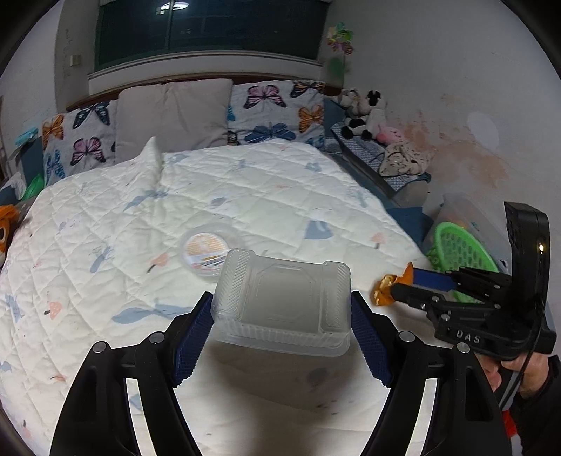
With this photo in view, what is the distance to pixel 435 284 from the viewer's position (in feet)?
0.592

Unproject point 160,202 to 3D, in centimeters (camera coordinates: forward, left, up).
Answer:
(29.0, 18.1, 5.6)

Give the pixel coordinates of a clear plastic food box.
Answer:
(284, 302)

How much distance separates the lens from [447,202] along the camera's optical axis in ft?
1.999

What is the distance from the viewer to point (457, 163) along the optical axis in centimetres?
74.5

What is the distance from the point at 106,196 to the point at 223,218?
0.236m

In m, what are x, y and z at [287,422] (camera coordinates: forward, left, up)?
(0.132, -0.007, -0.153)

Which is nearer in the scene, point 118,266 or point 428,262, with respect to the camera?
point 118,266

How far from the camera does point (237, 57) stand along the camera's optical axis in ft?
4.086

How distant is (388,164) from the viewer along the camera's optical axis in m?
0.919

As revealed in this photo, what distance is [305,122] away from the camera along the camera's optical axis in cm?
103.6

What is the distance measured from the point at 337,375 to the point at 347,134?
4.282 feet

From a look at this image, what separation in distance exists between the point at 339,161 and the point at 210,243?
1207 millimetres

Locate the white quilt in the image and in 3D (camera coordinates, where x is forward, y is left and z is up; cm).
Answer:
(245,182), at (35.7, 5.7, 9.5)

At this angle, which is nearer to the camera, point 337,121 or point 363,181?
point 363,181

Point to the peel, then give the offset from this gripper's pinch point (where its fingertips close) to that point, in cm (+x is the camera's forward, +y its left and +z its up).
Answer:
(386, 288), offset (6.6, -10.9, -1.5)

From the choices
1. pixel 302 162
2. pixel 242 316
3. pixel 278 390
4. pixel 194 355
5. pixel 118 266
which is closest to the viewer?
pixel 194 355

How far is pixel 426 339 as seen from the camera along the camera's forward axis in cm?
19.5

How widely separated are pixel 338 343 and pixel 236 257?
0.251 feet

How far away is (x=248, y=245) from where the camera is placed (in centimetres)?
26.1

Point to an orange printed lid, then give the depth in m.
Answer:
(209, 250), 0.219 m

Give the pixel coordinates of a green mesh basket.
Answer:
[459, 256]
